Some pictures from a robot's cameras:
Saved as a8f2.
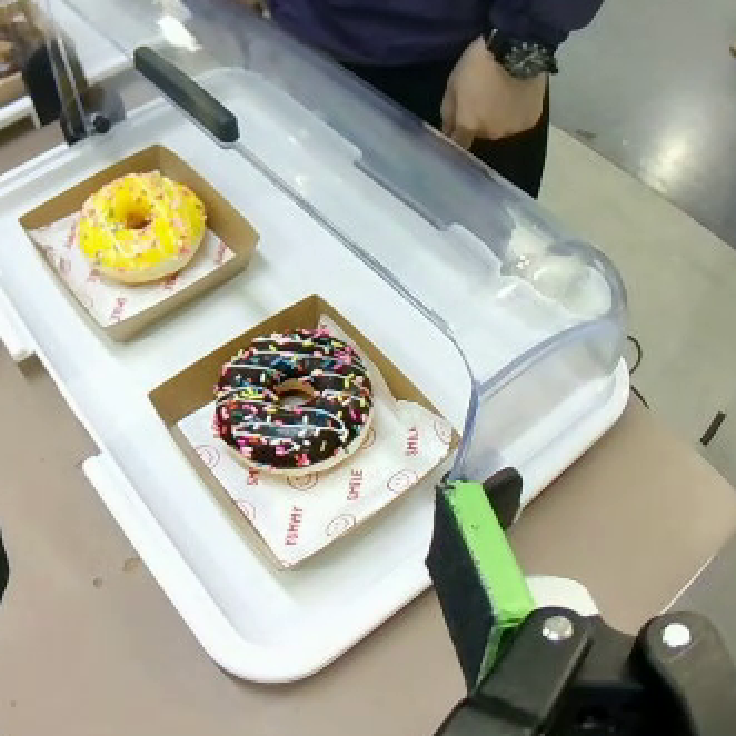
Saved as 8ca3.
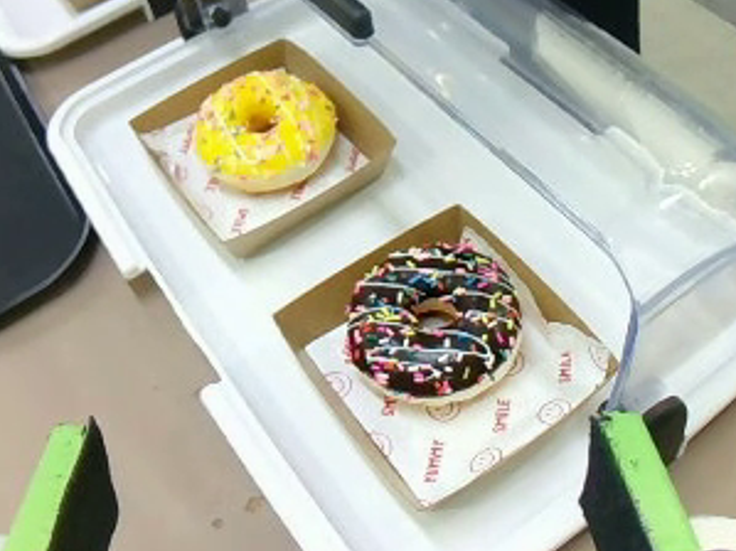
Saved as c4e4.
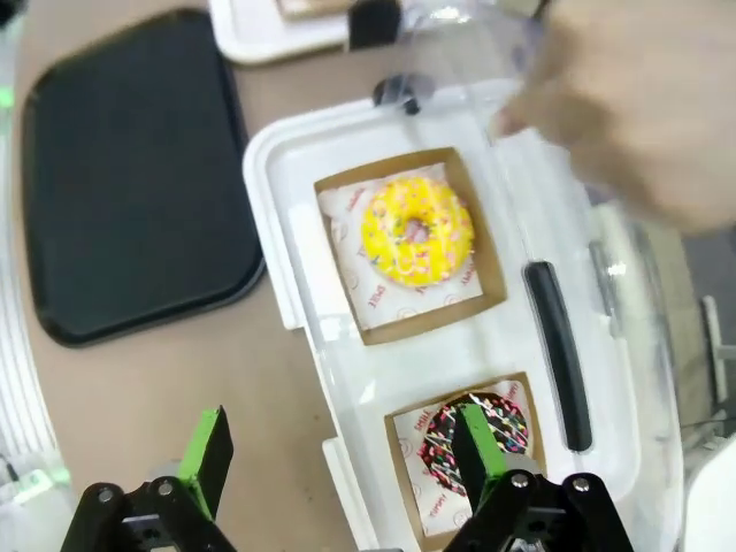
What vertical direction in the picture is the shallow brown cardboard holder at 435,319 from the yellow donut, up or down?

down

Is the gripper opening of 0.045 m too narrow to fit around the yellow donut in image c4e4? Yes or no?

yes

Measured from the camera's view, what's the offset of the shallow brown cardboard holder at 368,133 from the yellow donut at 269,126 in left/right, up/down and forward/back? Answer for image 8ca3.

right by 0.068 m, down by 0.006 m, back by 0.022 m

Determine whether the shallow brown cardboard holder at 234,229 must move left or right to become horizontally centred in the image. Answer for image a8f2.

right

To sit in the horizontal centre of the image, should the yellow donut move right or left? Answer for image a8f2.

right

